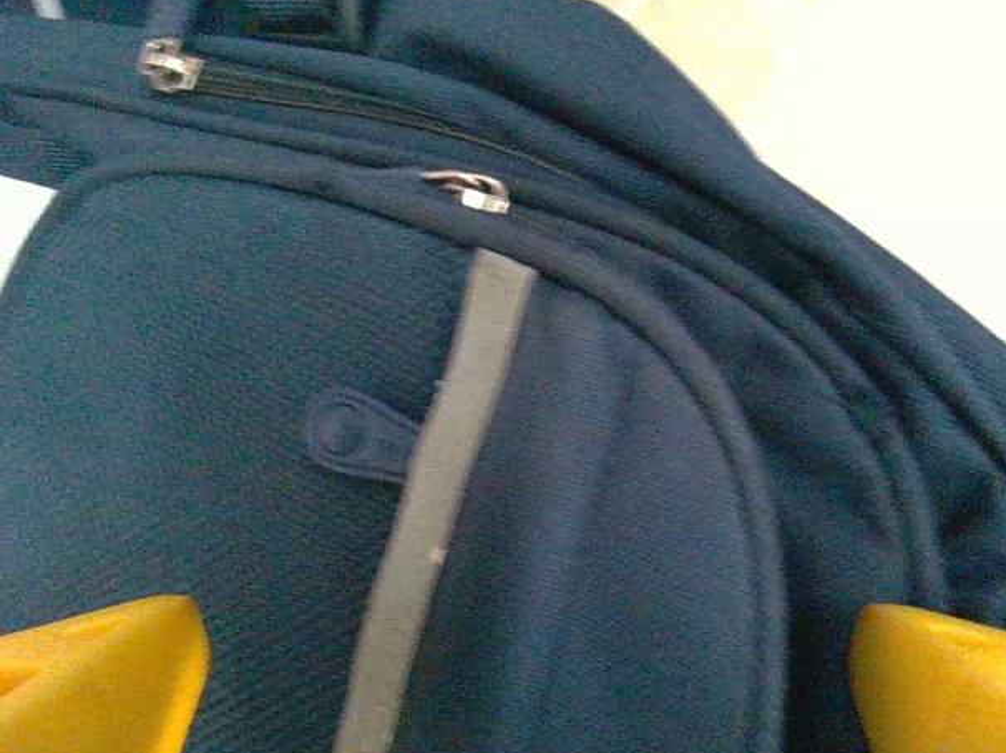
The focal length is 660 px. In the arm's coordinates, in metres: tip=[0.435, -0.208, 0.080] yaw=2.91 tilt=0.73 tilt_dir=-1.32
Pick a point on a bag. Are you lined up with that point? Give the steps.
Bag: pixel (429, 350)
Going straight down, the gripper lands at: (532, 633)
Gap right in the image ≈ -0.019 m
Gap up in the image ≈ 0.044 m
Image right, in the arm's axes = (cos(yaw), sin(yaw)) = (cos(2.91), sin(2.91)) = (-0.973, 0.230)
Image up, in the arm's axes = (-sin(yaw), cos(yaw)) = (-0.230, -0.973)
Move = gap right * image right + gap up * image up = -0.019 * (-0.973, 0.230) + 0.044 * (-0.230, -0.973) = (0.008, -0.047) m
Goal = tip + move = (0.435, -0.208) + (0.008, -0.047) = (0.443, -0.255) m
Distance to move = sqrt(0.008^2 + (-0.047)^2) = 0.048 m
Lined up (within 0.02 m)? 0.048 >= 0.02, so no
